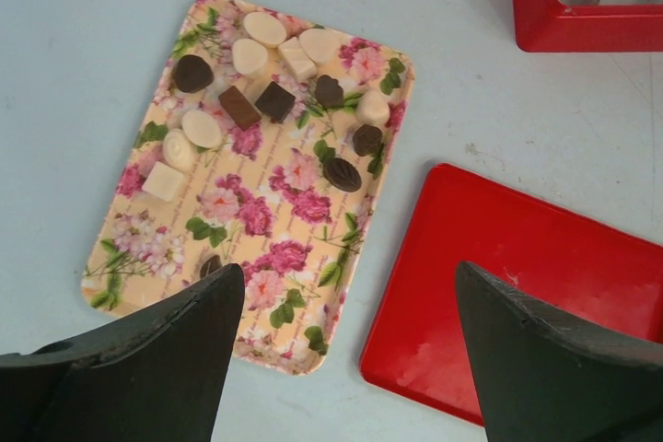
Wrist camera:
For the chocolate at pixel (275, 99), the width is 3 cm.
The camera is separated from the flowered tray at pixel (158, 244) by 34 cm.
